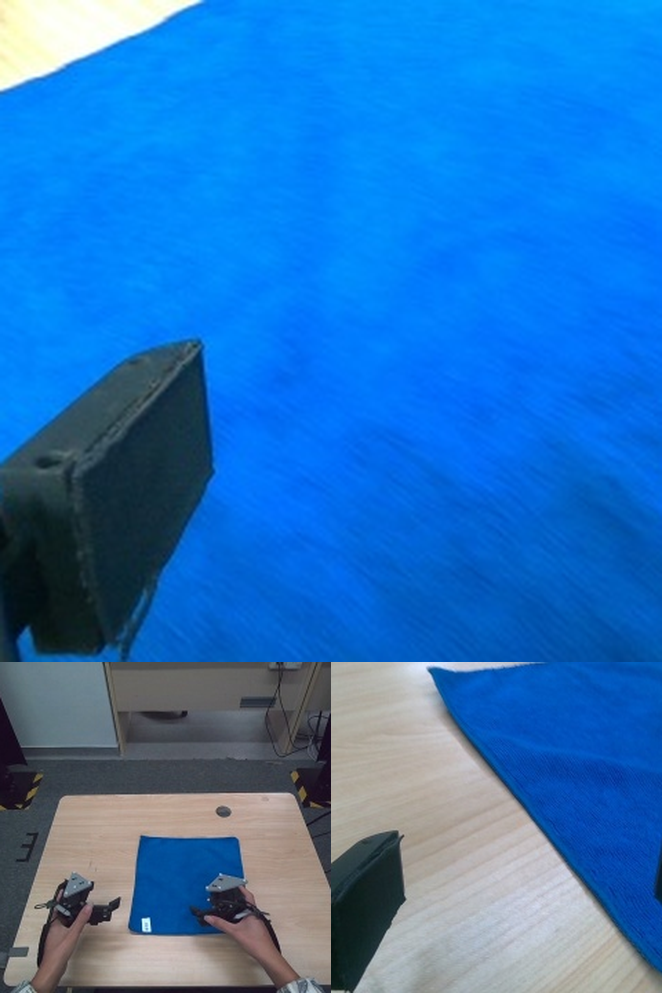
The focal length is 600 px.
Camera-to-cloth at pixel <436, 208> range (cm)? approximately 16.4 cm
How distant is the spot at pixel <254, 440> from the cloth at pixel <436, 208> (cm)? approximately 8.0 cm
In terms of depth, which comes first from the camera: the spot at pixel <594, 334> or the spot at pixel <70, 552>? the spot at pixel <70, 552>
